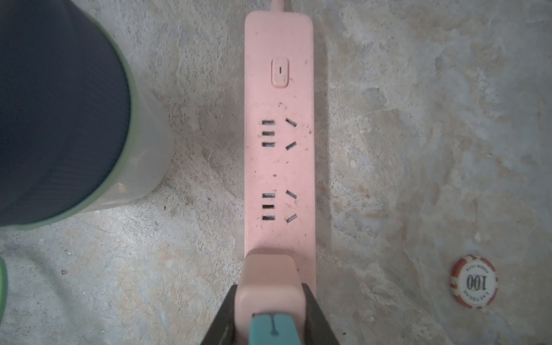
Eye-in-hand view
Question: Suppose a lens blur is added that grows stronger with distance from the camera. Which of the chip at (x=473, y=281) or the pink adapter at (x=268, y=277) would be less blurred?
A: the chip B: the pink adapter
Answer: B: the pink adapter

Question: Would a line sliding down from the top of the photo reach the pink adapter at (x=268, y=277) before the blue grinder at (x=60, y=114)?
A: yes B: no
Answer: B: no

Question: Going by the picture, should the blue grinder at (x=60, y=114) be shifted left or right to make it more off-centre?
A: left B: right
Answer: A: left

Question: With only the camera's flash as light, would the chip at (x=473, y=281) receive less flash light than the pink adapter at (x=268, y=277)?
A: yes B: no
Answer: A: yes

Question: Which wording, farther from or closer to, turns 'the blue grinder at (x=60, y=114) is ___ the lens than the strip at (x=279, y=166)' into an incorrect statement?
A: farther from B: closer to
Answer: A: farther from

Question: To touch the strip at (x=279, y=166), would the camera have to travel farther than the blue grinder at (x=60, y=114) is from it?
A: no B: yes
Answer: B: yes

